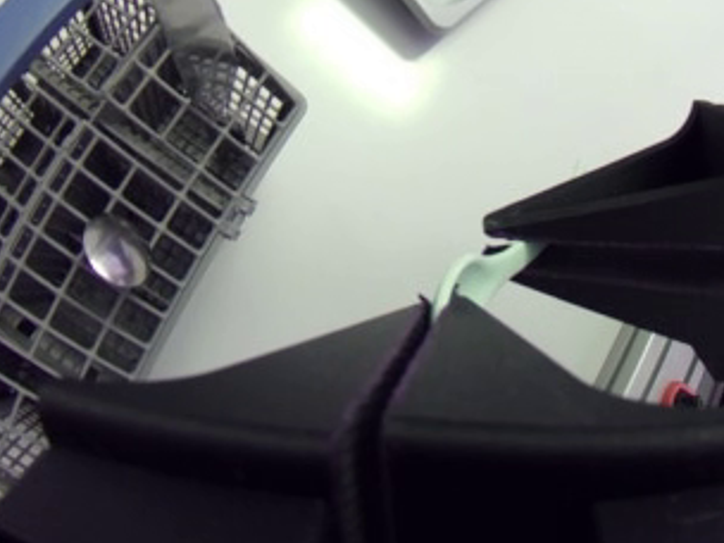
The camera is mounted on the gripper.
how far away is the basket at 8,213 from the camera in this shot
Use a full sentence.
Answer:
The camera sees the basket at 8,213 at a depth of 7.3in.
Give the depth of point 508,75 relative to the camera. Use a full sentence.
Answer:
Along the camera's viewing axis, point 508,75 is 15.2in out.
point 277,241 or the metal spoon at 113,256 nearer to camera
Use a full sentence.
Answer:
Point 277,241 and the metal spoon at 113,256 differ in depth, and the closer of them is the metal spoon at 113,256.
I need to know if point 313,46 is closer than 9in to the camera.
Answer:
No.
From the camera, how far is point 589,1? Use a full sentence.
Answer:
From the lens, point 589,1 is about 16.3in away.
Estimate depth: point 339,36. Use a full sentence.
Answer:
The scene depth at point 339,36 is 13.8in.
